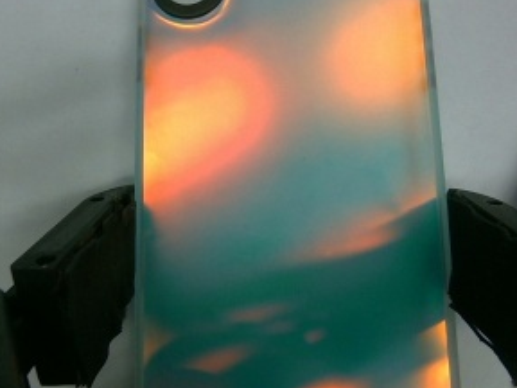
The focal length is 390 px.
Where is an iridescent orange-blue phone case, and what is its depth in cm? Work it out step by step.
Pixel: (291, 273)
Endpoints: (139, 197), (442, 197)
Span in pixels = 442 − 139 = 303 px
Physical span ≈ 6.6 cm
Distance from the camera = focal length × physical span ÷ span in pixels = 390 × 6.6 ÷ 303 = 8.5 cm
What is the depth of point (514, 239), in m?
0.068
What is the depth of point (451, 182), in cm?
9.3
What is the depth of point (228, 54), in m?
0.085
